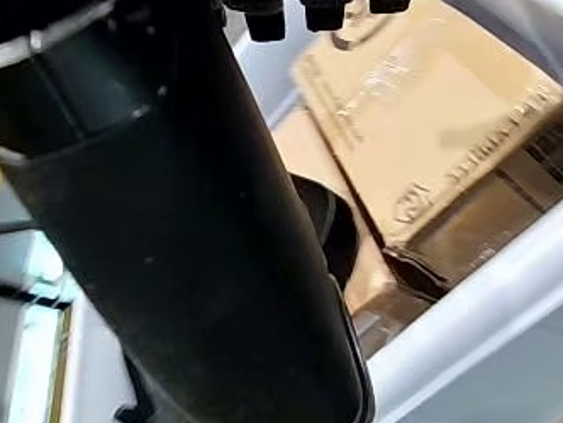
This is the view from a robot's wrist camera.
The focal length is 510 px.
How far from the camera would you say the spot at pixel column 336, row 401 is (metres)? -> 0.10 metres
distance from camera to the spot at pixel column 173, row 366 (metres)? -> 0.08 metres
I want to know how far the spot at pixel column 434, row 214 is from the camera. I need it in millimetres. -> 270 millimetres
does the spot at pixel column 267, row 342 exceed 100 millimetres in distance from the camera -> No
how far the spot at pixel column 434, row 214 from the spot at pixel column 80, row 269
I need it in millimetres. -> 226 millimetres
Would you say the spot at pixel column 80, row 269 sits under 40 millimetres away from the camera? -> No
